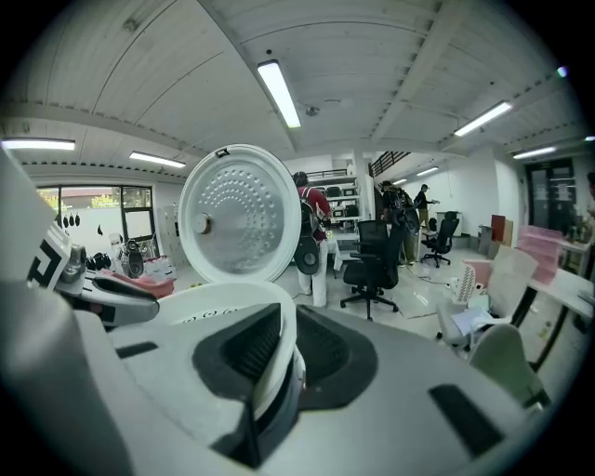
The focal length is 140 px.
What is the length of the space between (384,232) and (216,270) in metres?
2.510

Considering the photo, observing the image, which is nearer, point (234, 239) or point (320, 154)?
point (234, 239)

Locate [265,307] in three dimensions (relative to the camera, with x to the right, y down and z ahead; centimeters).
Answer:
(-1.7, 5.2, 9.8)

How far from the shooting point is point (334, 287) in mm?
2076

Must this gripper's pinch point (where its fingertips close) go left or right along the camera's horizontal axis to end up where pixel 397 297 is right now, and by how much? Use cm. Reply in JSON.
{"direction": "right", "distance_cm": 150.4}

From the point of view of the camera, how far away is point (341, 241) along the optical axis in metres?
2.937

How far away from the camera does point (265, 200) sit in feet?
0.736

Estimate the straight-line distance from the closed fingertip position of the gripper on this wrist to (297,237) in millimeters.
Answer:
113

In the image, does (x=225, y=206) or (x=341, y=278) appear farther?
(x=341, y=278)

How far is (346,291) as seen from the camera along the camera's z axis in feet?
6.295

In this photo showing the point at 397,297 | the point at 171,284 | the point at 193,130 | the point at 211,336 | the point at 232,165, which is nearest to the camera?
the point at 211,336

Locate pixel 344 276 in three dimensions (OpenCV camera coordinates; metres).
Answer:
(0.627, 0.434, 1.496)

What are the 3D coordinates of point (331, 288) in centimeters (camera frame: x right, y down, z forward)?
(65.8, 78.1, 205.4)

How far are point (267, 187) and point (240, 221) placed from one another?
0.077m

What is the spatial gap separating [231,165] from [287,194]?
0.124 metres

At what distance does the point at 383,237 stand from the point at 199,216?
8.185 ft

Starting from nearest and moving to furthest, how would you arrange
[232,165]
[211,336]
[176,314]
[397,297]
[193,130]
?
[211,336]
[176,314]
[232,165]
[397,297]
[193,130]

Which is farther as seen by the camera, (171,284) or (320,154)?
(320,154)

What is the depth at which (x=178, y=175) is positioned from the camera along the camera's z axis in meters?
3.640

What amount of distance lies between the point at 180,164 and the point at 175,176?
1.897 metres

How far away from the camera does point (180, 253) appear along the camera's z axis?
11.815ft

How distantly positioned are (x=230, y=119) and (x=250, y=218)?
2677 mm

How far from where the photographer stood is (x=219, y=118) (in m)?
1.745

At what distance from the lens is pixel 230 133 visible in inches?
87.71

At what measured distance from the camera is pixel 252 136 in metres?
2.454

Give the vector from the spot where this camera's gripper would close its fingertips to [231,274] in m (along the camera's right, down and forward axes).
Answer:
(-0.102, 0.017, 0.149)

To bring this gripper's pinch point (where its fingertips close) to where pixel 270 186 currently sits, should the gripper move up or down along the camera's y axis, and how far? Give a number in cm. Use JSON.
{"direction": "up", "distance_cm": 13.7}
